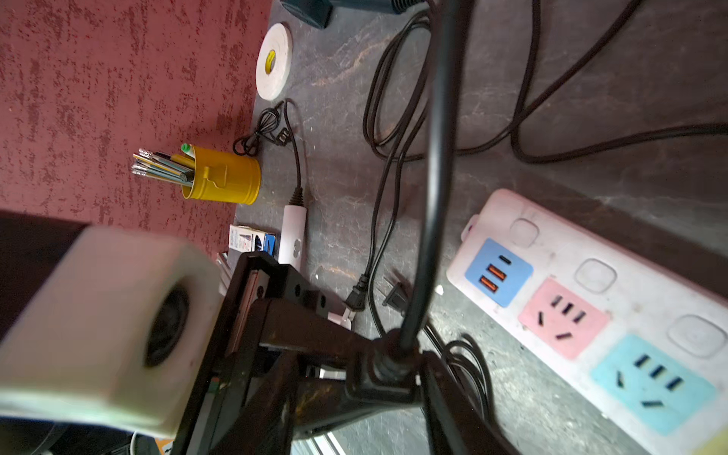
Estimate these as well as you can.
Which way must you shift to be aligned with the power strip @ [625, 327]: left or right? Right.
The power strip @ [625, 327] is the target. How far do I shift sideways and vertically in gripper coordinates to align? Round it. Right: 14 centimetres; down: 2 centimetres.
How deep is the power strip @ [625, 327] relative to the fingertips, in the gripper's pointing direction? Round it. ~4 centimetres.
